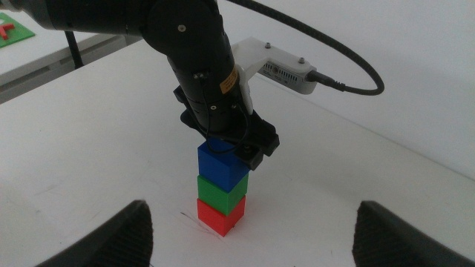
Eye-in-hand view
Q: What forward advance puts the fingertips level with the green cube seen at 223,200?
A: 274 mm
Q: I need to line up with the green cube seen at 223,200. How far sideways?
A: 26 mm to the left
